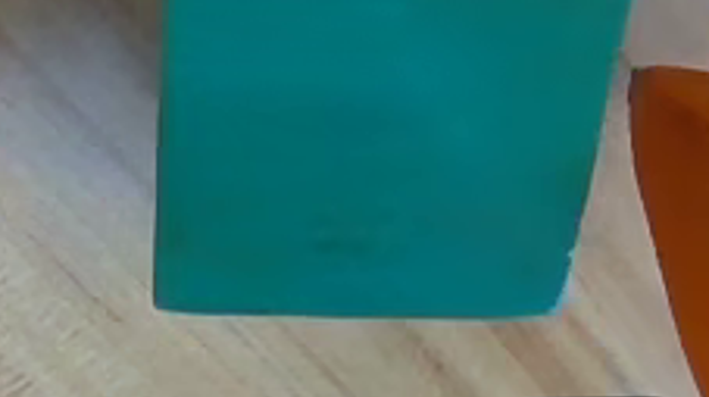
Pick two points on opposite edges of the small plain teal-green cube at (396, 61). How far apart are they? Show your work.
Real size ≈ 4.0 cm
Endpoints: (164, 55), (613, 67)
Size in pixels = sqrt((613 - 164)^2 + (67 - 55)^2) = 449 px
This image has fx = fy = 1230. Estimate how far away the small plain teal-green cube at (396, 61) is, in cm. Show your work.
Distance = focal length * real size / size in pixels = 1230 * 4.0 / 449 = 11.0 cm
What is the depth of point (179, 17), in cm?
10.8
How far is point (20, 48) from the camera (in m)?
0.151
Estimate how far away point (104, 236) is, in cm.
16.4
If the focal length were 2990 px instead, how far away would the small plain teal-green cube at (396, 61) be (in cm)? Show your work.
Distance = focal length * real size / size in pixels = 2990 * 4.0 / 449 = 26.6 cm
